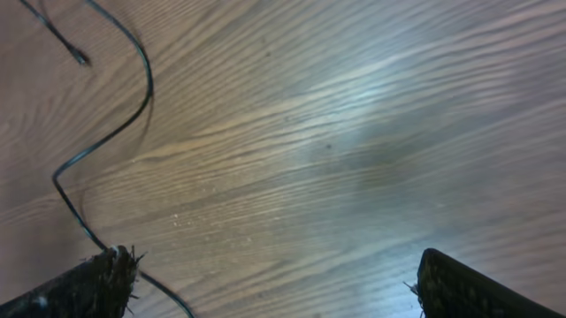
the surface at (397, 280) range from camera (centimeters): 28
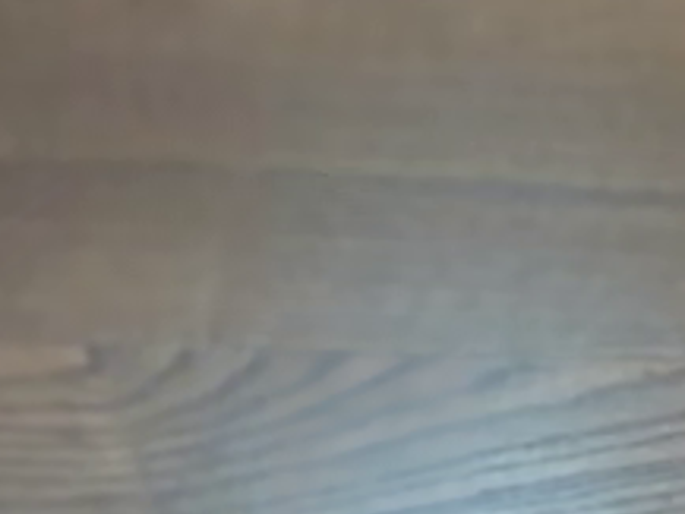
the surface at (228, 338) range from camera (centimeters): 44
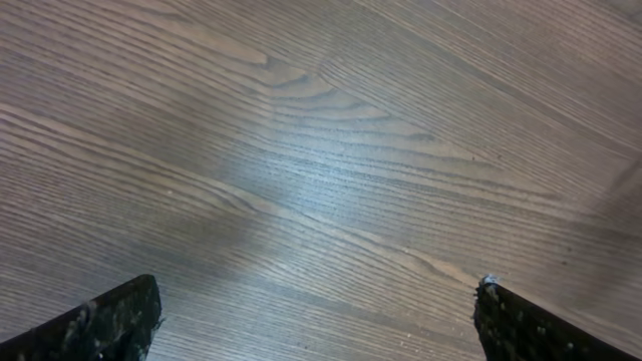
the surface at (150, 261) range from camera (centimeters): 27
